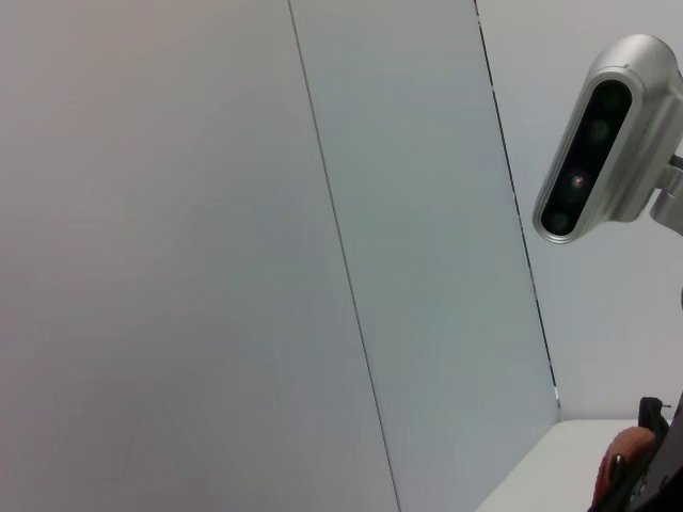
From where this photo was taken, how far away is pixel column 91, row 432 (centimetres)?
Approx. 35 cm.
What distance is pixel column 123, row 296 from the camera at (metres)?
Approx. 0.37 m.
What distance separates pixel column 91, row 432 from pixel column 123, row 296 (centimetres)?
Approx. 8 cm.
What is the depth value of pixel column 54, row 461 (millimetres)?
Approx. 333 mm.
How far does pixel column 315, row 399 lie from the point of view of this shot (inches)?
Approx. 19 in.
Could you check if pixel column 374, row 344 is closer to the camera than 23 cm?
No.
